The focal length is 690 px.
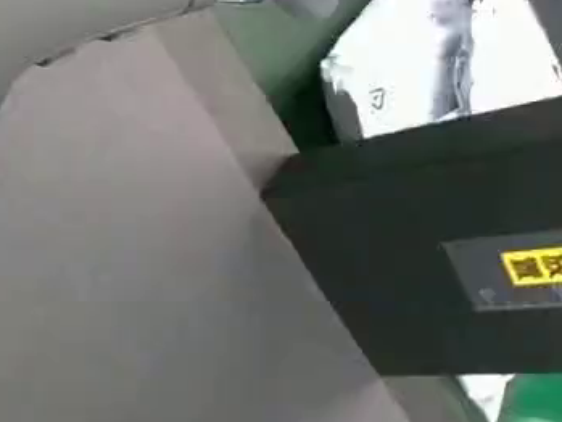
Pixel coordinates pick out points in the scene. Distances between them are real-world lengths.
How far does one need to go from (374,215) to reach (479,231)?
0.165 feet

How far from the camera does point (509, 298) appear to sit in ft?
1.01

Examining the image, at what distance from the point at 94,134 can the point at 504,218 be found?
16.8cm

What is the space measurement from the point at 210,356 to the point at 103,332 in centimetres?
5.4

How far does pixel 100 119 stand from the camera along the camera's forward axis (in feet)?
0.94

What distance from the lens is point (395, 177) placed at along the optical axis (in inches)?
11.74

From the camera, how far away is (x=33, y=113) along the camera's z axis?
10.47 inches

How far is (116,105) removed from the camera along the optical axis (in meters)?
0.29

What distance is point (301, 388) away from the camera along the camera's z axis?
355mm

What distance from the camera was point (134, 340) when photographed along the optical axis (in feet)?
0.94

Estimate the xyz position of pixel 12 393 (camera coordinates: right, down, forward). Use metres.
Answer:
(-0.084, 0.058, 0.248)

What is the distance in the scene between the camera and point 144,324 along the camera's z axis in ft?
0.95

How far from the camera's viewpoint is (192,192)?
0.32 meters

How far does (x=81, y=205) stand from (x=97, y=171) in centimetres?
1.5

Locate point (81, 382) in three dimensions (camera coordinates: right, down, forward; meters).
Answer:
(-0.068, 0.060, 0.267)

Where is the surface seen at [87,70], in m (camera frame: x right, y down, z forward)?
(-0.074, -0.056, 0.285)

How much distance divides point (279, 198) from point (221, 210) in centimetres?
3.0

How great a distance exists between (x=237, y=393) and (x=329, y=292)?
7.6 cm
